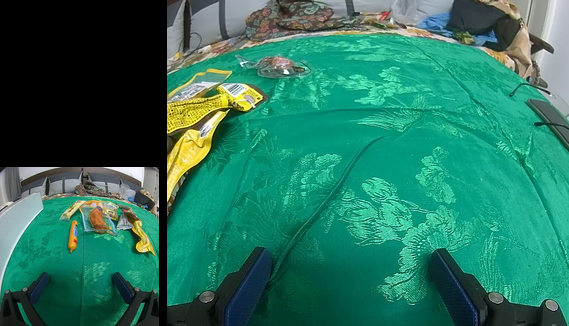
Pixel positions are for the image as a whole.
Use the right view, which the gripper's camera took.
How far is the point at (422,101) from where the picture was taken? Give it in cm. 22.8 cm.
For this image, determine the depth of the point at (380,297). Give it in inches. 3.7 in.
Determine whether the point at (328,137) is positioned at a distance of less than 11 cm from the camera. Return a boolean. False
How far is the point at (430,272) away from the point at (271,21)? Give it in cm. 113.7 cm.
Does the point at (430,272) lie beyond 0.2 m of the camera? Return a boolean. False
